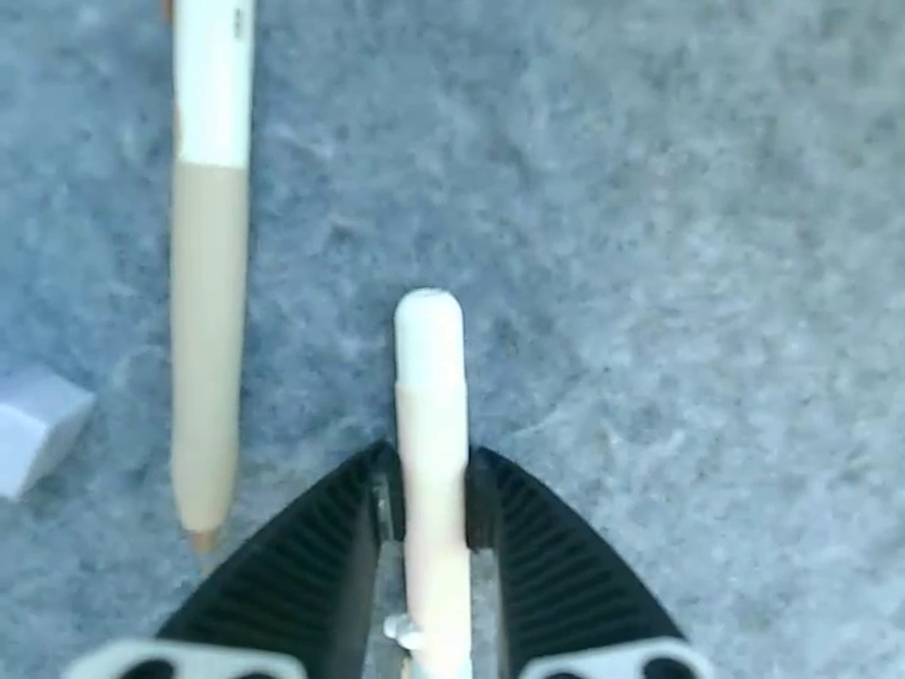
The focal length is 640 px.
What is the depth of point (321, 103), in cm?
10.6
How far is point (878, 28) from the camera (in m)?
0.10
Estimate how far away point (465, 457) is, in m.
0.12
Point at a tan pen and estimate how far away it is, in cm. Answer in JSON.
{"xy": [207, 270], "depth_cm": 10.3}
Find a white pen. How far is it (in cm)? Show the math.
Pixel: (427, 374)
Endpoints: (404, 484), (464, 482)
Size in pixels = √((464 − 404)² + (484 − 482)²) = 60 px
Physical size ≈ 1.1 cm
Depth = focal length × physical size ÷ size in pixels = 640 × 1.1 ÷ 60 = 11.7 cm
